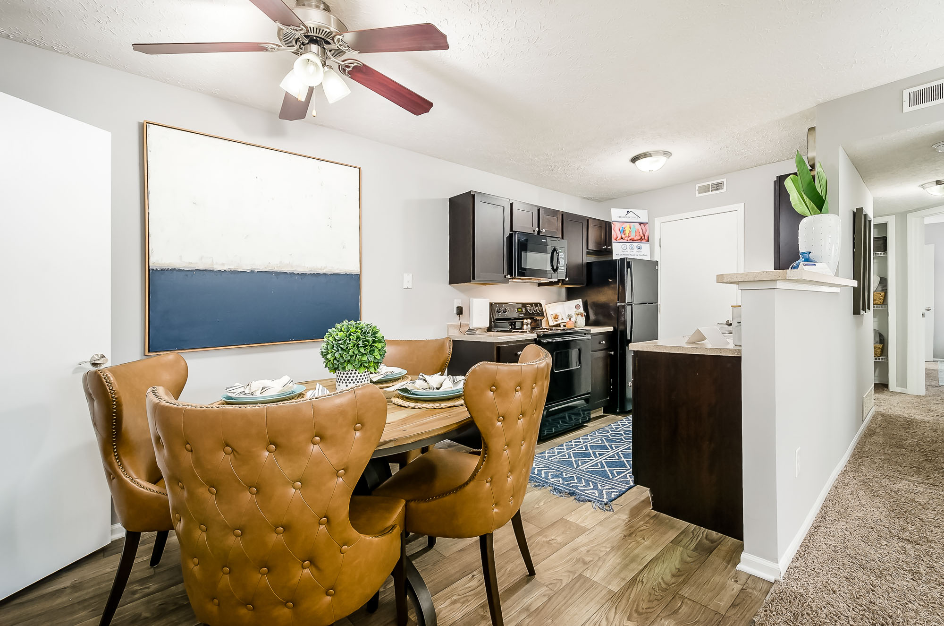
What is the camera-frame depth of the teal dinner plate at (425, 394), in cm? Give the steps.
Edges: (398, 394), (462, 395)
Actual size across the view ≈ 25.7 cm
Size in pixels = √((462 - 398)² + (395 - 394)²) = 64 px
Focal length ≈ 410 px
Distance = focal length × actual size / size in pixels = 410 × 25.7 / 64 = 164.6 cm
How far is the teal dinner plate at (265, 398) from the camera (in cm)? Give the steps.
Edges: (223, 400), (305, 390)
Actual size across the view ≈ 29.8 cm
Size in pixels = √((305 - 223)² + (400 - 390)²) = 83 px
Distance = focal length × actual size / size in pixels = 410 × 29.8 / 83 = 147.2 cm
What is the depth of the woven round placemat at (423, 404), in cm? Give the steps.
Edges: (391, 400), (464, 404)
Actual size across the view ≈ 28.8 cm
Size in pixels = √((464 - 391)² + (404 - 400)²) = 73 px
Distance = focal length × actual size / size in pixels = 410 × 28.8 / 73 = 161.8 cm
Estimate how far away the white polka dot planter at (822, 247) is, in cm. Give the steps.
Edges: (831, 213), (831, 272)
Actual size across the view ≈ 32.5 cm
Size in pixels = 272 - 213 = 59 px
Distance = focal length × actual size / size in pixels = 410 × 32.5 / 59 = 225.8 cm
